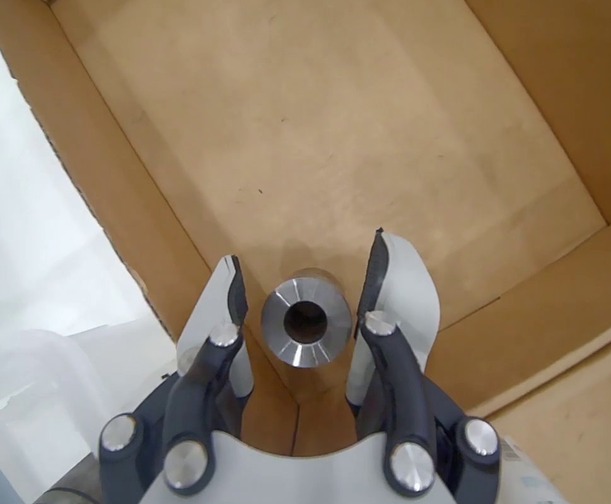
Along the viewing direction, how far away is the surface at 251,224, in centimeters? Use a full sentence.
The surface at 251,224 lies at roughly 17.3 cm from the camera.

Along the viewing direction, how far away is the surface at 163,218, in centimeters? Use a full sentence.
The surface at 163,218 lies at roughly 16.4 cm from the camera.

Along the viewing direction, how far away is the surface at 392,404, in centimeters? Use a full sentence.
The surface at 392,404 lies at roughly 6.8 cm from the camera.

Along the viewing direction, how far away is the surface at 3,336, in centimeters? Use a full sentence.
The surface at 3,336 lies at roughly 20.0 cm from the camera.

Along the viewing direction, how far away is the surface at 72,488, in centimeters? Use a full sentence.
The surface at 72,488 lies at roughly 13.1 cm from the camera.

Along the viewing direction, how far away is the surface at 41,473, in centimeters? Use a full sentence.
The surface at 41,473 lies at roughly 20.1 cm from the camera.

